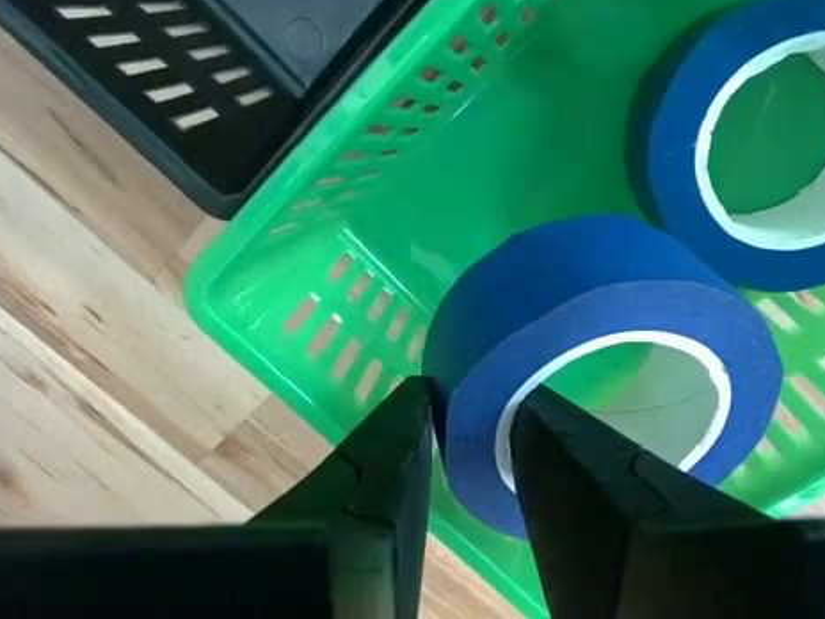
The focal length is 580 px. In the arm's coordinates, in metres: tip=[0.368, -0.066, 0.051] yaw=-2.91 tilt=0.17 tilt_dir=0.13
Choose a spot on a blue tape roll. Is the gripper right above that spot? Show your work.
Blue tape roll: at (591, 283)
Where the gripper would land: (475, 398)
Gap right in the image ≈ 0.017 m
Gap up in the image ≈ 0.028 m
Image right, in the arm's axes = (cos(yaw), sin(yaw)) = (cos(-2.91), sin(-2.91)) = (-0.973, -0.230)
Image up, in the arm's axes = (-sin(yaw), cos(yaw)) = (0.230, -0.973)
Move = gap right × image right + gap up × image up = 0.017 × (-0.973, -0.230) + 0.028 × (0.230, -0.973) = (-0.010, -0.031) m
Goal = tip + move = (0.368, -0.066) + (-0.010, -0.031) = (0.358, -0.097) m
Distance to move = √((-0.010)² + (-0.031)²) = 0.033 m
Lined up (within 0.02 m)? 0.033 ≥ 0.02, so no
